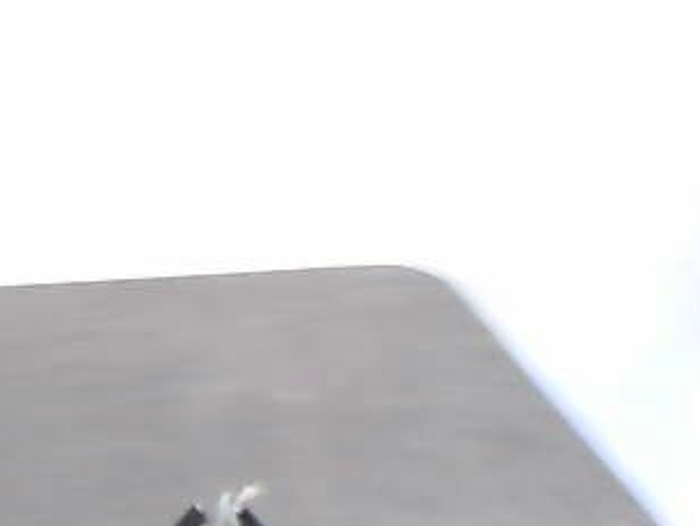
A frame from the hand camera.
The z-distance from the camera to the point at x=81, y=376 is 675 mm.
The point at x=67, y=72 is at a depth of 700 mm.
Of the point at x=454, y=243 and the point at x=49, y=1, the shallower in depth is the point at x=49, y=1.
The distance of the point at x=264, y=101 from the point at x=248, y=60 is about 33 mm.
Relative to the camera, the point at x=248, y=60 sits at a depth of 739 mm.
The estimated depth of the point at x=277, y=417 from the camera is 669 mm.
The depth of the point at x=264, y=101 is 757 mm.
